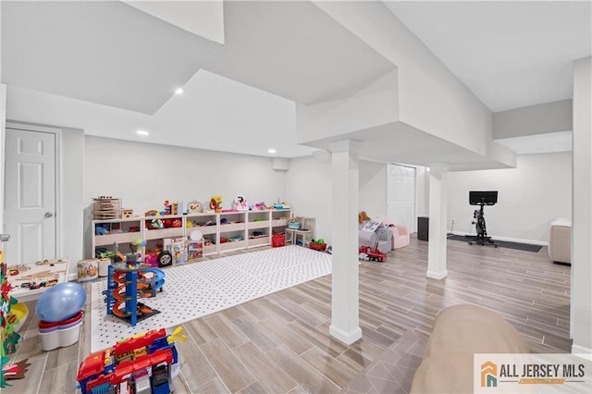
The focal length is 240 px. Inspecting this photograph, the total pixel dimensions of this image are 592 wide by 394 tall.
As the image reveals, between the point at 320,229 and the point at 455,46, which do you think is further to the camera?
the point at 320,229

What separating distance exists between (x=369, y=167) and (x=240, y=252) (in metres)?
3.95

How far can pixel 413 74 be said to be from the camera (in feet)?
5.40

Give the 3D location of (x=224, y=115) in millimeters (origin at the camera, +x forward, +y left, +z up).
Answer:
(3221, 945, 1079)

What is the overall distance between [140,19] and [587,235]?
10.4ft

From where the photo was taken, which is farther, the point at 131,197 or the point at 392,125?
the point at 131,197

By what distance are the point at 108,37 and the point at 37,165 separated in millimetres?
4207

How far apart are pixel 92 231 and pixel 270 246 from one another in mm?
3605

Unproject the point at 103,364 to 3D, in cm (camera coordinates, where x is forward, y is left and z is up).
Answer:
(164, 130, -113)

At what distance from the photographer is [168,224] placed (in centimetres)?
510

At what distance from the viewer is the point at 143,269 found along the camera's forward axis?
9.75 ft

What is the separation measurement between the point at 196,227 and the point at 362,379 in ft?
14.8

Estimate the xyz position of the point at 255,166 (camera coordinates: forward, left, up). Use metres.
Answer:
(6.82, 1.12, 0.87)

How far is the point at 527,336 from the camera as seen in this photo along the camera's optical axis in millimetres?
2416

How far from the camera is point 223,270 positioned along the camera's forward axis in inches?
171

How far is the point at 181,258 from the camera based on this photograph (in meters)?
4.89

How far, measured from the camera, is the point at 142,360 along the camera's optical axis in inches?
66.7

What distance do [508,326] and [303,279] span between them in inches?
106

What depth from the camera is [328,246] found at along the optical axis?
19.3ft

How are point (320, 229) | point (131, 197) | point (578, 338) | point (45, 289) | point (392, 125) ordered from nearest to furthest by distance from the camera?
point (392, 125)
point (578, 338)
point (45, 289)
point (131, 197)
point (320, 229)

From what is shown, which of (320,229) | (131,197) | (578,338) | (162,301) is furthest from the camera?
(320,229)

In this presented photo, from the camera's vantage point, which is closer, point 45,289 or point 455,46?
point 455,46

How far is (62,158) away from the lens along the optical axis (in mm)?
3744
